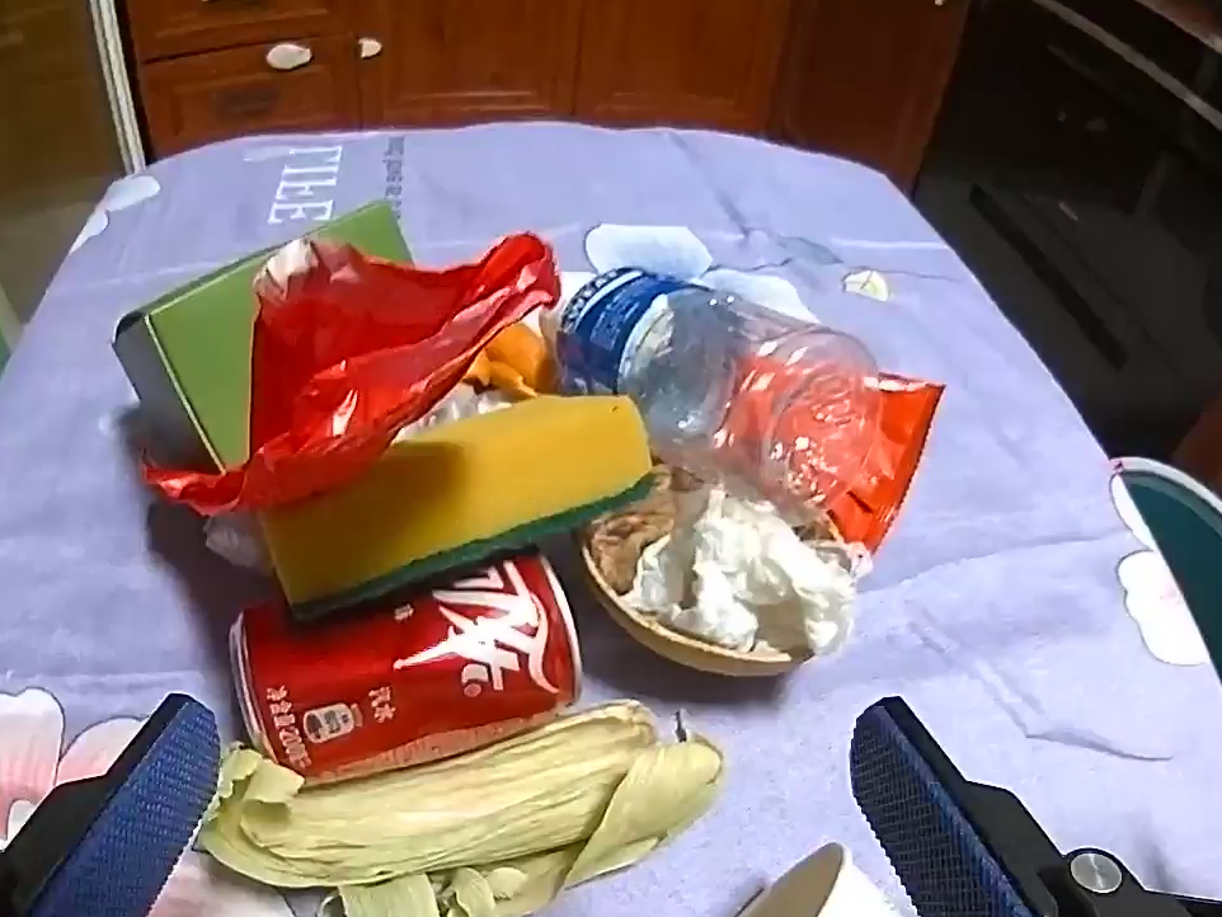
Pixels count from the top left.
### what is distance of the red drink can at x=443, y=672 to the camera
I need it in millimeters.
About 206 millimeters from the camera.

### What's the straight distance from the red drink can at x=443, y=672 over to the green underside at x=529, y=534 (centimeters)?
I'd say 4.5 centimeters.

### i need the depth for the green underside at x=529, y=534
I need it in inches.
I'd estimate 8.6 inches.

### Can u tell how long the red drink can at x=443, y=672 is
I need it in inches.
It measures roughly 3.7 inches.

